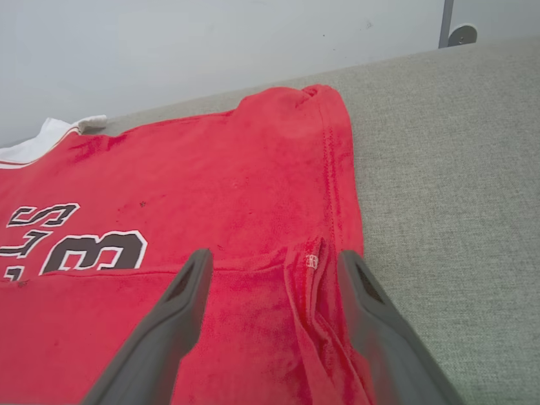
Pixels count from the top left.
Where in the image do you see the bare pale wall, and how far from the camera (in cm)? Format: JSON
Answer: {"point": [115, 42], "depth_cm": 48.0}
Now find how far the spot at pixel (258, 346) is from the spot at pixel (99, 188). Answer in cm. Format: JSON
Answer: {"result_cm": 19.9}
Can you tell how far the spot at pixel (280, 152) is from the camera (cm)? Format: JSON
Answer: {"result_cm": 22.5}
